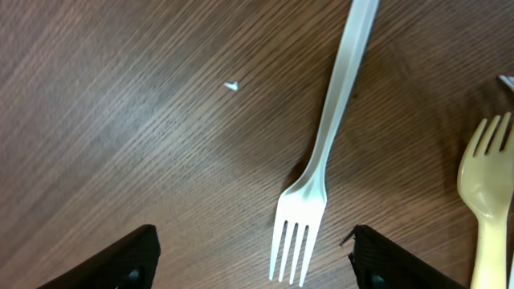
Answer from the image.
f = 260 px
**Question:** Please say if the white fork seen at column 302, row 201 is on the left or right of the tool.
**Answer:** right

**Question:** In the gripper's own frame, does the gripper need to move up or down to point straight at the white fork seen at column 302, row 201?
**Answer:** down

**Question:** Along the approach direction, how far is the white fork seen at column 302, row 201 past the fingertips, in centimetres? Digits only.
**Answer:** 4.8

